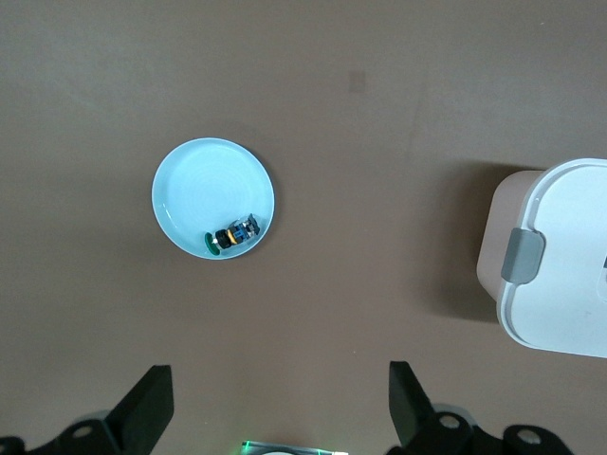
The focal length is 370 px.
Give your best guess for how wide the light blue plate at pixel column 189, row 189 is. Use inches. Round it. 7 in.
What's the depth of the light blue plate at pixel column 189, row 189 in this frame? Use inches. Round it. 22 in.
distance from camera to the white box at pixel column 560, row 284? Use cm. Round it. 43 cm.
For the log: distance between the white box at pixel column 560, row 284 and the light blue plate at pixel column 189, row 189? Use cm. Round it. 52 cm.
